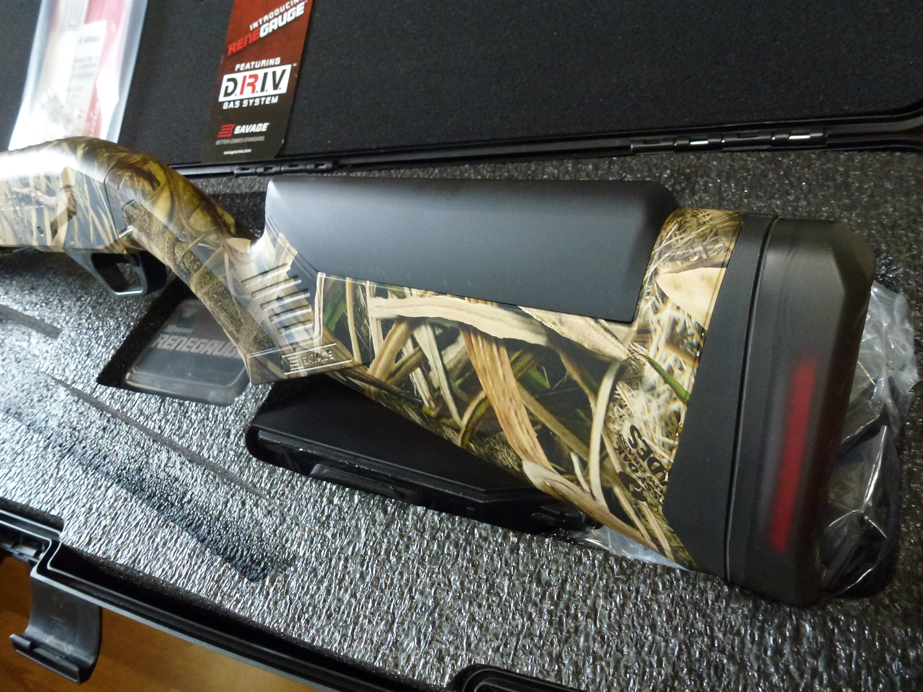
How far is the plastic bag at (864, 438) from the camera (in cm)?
25.2
